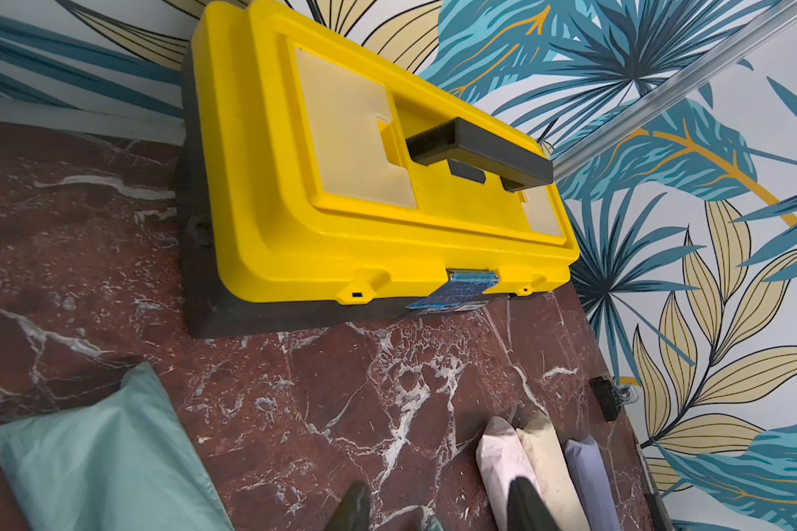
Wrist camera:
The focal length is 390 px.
Looking down the gripper's axis, the fingertips are behind the yellow-lidded black toolbox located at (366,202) by six inches.
